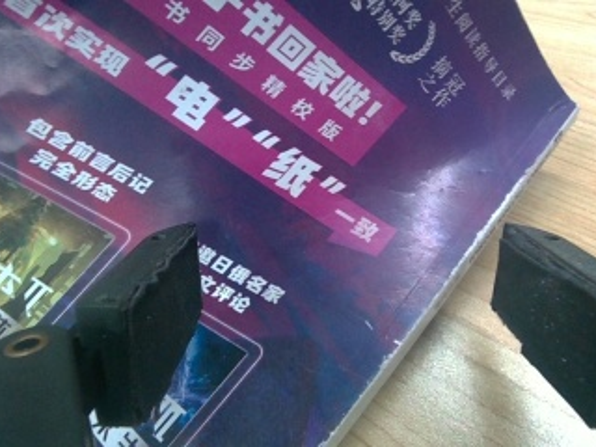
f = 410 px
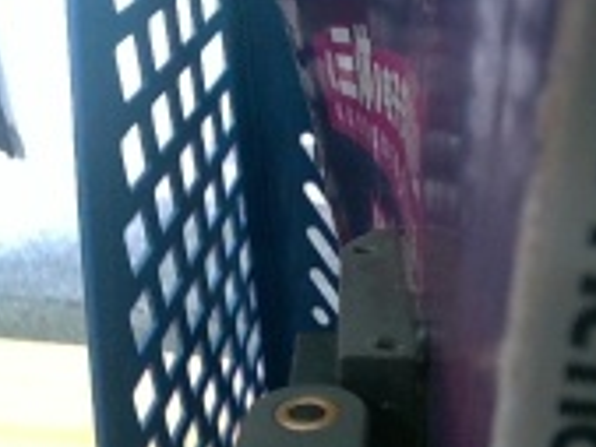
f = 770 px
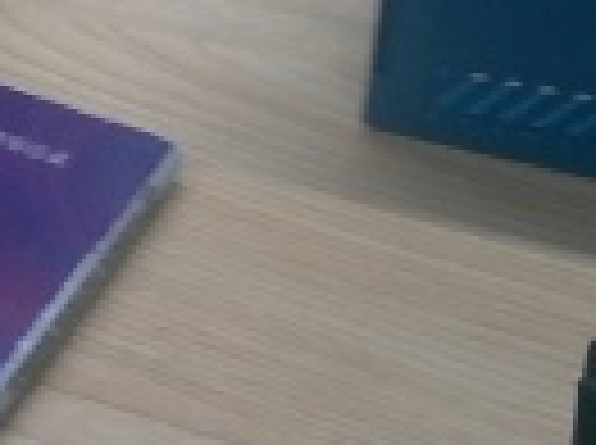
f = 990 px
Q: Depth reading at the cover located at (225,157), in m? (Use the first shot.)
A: 0.117 metres
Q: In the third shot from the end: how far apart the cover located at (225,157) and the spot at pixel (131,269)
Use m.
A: 0.052 metres
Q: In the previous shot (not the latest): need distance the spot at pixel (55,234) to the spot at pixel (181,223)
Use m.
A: 1.582 metres
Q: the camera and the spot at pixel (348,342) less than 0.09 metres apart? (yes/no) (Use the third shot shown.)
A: No
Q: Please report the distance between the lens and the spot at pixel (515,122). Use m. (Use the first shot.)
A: 0.133 metres
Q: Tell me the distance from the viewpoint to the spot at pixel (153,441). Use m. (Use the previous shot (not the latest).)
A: 0.191 metres
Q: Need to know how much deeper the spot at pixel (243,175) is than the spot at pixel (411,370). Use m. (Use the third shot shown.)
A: 0.032 metres
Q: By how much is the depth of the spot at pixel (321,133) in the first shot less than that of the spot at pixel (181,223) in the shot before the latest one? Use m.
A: 0.081 metres
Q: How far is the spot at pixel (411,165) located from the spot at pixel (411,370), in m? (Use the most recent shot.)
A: 0.052 metres
